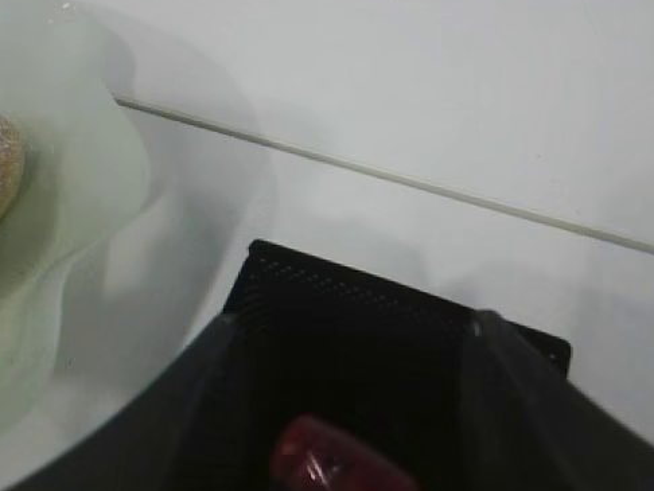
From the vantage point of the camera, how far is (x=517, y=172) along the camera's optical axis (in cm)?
28.4

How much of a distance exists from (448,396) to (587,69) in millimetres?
229

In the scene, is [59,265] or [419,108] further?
[419,108]

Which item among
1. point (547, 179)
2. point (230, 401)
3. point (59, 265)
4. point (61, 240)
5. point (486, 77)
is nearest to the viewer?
point (230, 401)

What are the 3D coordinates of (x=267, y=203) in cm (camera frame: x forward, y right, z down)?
(27.5, -2.5, -1.7)

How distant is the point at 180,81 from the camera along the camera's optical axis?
30.4 centimetres

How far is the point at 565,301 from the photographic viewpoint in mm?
258

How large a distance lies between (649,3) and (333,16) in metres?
0.17

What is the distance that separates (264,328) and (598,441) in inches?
3.19

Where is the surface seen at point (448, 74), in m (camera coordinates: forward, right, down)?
(0.308, 0.058, -0.082)

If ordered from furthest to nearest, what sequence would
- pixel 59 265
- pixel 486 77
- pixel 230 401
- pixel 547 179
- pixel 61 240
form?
pixel 486 77
pixel 547 179
pixel 61 240
pixel 59 265
pixel 230 401

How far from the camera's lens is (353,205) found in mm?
275

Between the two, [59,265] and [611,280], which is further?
[611,280]

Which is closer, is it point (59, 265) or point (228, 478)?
point (228, 478)

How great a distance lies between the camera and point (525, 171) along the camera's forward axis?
0.933ft

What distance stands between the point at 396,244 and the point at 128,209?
0.343 ft

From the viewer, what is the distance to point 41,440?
0.767 ft

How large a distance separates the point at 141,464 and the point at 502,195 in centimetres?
22.8

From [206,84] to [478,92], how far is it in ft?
0.42

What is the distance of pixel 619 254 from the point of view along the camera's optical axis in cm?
26.7

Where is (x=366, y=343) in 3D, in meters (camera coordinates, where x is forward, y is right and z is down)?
(0.145, 0.009, 0.021)

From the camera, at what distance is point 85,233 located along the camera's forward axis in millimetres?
243

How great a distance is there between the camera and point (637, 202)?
278 millimetres
